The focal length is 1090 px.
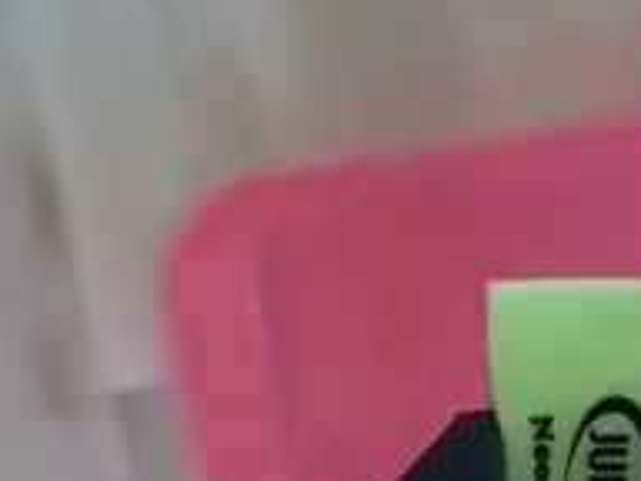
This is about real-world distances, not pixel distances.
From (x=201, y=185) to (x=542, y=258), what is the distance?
0.258ft

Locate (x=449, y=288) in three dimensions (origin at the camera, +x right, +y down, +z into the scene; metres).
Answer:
(0.030, 0.011, 0.249)

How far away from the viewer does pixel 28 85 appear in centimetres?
24.3

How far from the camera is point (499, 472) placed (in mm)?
91

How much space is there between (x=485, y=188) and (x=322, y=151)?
0.038 metres

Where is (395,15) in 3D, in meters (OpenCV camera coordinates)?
(0.018, -0.050, 0.243)

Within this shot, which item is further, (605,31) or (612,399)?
(605,31)

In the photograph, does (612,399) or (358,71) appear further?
(358,71)

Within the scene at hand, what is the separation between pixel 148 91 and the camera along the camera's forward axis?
24.4 centimetres

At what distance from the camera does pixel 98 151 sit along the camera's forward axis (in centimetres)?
24.5

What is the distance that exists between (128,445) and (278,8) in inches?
4.05

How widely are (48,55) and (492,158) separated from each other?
3.86 inches

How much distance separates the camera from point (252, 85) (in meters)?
0.244

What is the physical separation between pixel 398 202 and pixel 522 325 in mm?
150

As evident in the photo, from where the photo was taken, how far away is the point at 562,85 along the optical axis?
24.4 centimetres

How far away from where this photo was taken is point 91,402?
0.251 m

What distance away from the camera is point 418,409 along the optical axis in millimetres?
252

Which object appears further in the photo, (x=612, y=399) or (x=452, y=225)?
(x=452, y=225)

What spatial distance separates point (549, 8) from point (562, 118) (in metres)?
0.025

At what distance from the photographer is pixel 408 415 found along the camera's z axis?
25.2 centimetres

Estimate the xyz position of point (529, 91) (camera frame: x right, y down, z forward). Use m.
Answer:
(0.048, -0.034, 0.244)
